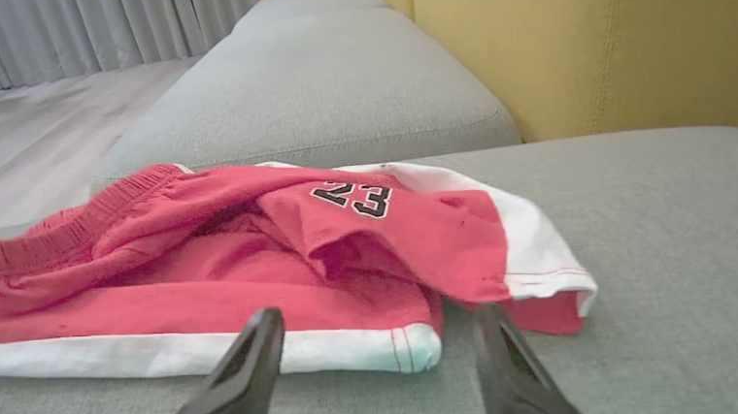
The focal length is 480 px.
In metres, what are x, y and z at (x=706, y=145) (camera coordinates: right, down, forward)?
(0.257, -0.046, 0.369)

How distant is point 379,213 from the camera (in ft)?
0.71

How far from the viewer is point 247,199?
24.8 cm

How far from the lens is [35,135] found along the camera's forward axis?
86.46 inches

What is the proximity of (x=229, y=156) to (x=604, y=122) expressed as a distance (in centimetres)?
43.0

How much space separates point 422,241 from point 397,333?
0.05 meters

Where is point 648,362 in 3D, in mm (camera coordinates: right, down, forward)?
(109, 60, 177)

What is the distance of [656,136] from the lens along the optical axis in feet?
1.35

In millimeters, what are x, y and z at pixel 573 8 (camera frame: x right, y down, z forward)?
(216, -208, 537)

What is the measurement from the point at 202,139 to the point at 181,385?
469 millimetres

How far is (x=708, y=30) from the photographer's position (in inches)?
19.39

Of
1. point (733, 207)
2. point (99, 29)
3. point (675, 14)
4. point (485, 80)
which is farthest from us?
point (99, 29)

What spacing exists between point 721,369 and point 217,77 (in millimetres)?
831

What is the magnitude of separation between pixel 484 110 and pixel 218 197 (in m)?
0.45

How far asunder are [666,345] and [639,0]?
1.372ft

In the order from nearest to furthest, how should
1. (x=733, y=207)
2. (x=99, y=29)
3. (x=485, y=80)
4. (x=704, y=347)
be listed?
(x=704, y=347)
(x=733, y=207)
(x=485, y=80)
(x=99, y=29)

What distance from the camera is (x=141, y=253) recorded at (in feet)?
0.77

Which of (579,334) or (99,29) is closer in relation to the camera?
(579,334)

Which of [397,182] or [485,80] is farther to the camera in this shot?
[485,80]

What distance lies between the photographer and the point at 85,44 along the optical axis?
3393 mm

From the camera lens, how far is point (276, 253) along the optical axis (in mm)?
237

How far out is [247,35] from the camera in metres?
1.26
